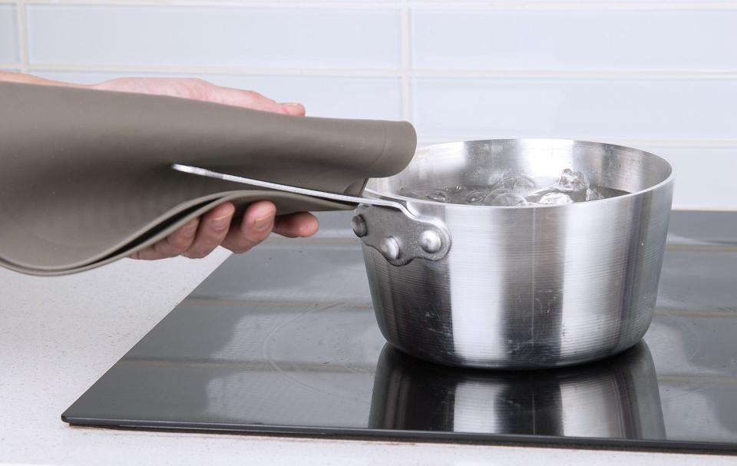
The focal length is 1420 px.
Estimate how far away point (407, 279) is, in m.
0.758
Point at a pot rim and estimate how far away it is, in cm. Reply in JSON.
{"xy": [532, 206], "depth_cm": 71.6}
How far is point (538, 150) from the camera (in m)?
0.878
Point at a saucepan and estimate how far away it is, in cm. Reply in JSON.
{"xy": [513, 254], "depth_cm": 72.7}
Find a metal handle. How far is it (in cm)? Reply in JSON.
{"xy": [367, 221], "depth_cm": 76.0}
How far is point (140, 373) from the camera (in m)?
0.782
